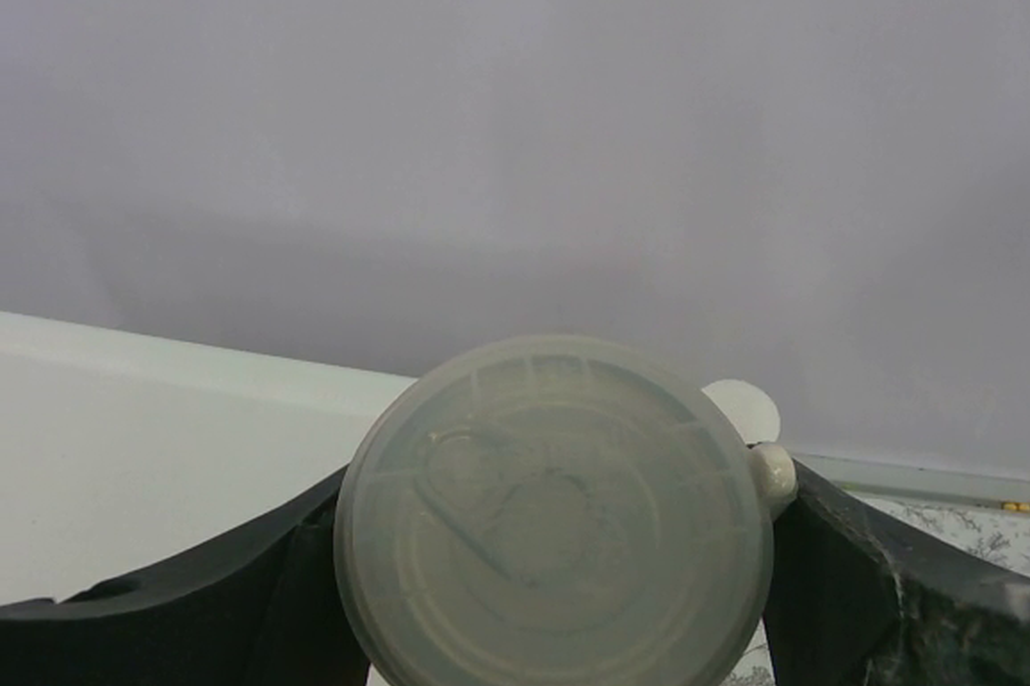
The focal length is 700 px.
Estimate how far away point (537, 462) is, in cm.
9.8
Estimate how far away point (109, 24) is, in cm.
33.7
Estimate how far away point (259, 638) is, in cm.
8.0
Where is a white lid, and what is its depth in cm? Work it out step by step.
Location: (556, 530)
Opposite edges: (337, 545), (770, 545)
Size in pixels = 770 - 337 = 433 px
True size ~ 6.1 cm
Depth = focal length * true size / size in pixels = 700 * 6.1 / 433 = 9.9 cm
